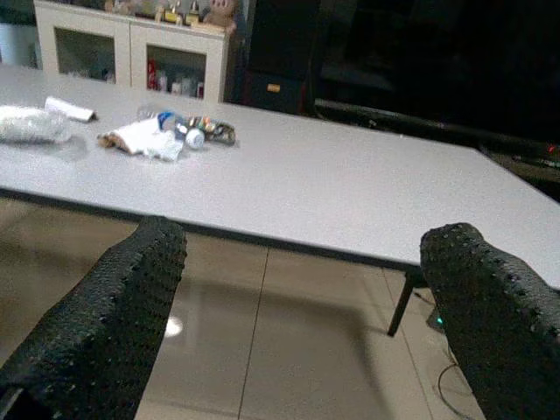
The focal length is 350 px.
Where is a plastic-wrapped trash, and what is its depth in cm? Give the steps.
Pixel: (24, 124)
Edge pixels: (35, 108), (35, 143)
Size in the image = 143 - 108 = 35 px
Actual size ≈ 5.0 cm
Depth = focal length × actual size / size in the image = 350 × 5.0 / 35 = 50.0 cm
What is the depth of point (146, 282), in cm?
7.7
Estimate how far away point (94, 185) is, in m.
0.438
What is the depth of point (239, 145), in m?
0.681
